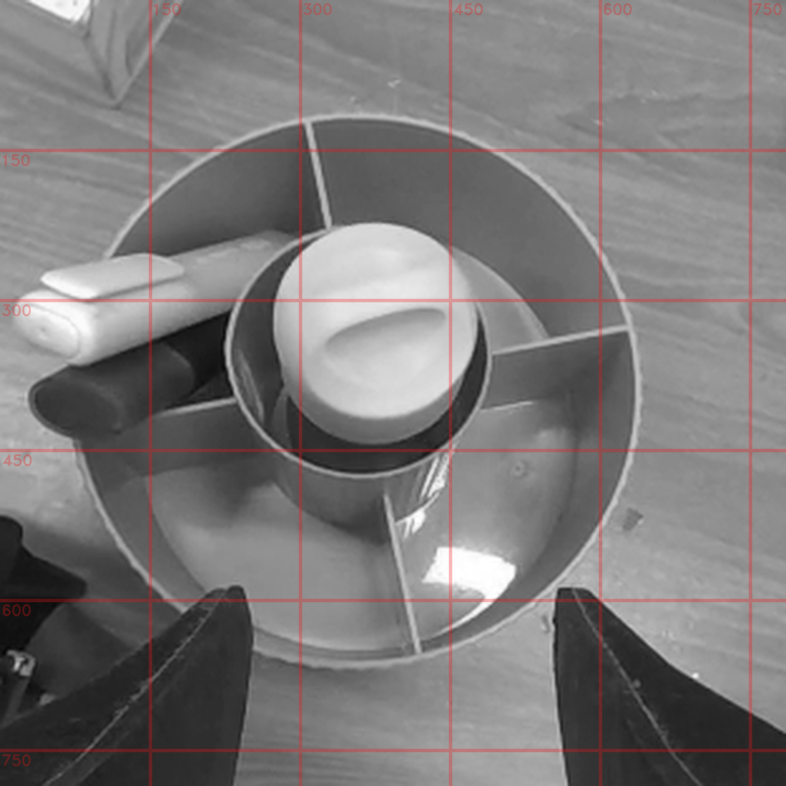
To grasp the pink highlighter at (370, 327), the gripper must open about 4.1 cm.
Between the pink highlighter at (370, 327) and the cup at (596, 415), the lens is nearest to the pink highlighter.
